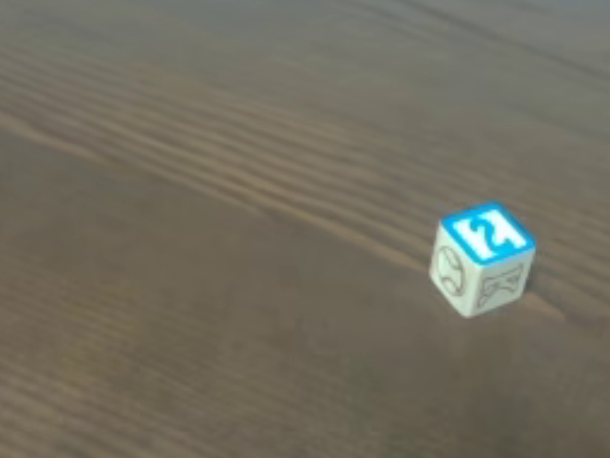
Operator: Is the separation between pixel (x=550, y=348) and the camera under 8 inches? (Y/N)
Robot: N
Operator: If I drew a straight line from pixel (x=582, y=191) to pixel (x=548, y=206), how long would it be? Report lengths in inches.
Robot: 0.9
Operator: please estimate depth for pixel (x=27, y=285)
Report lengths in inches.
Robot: 12.5
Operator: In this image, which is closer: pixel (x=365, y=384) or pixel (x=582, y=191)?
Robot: pixel (x=365, y=384)
